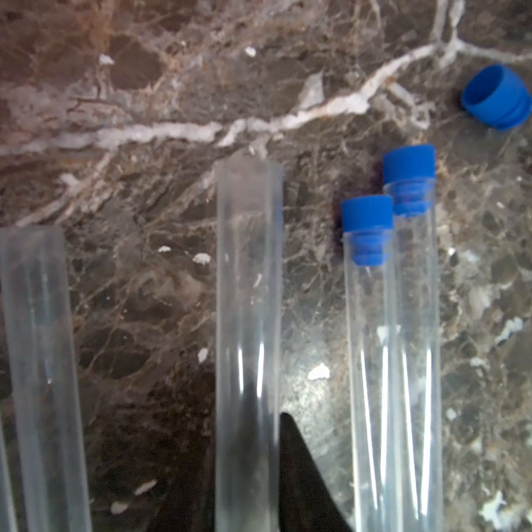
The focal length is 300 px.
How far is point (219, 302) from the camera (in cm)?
9.7
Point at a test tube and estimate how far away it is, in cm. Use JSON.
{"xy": [32, 253], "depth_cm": 8.8}
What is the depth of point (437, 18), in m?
0.112
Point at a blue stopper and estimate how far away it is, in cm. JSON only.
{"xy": [499, 102], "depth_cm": 10.2}
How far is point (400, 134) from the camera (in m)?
0.109
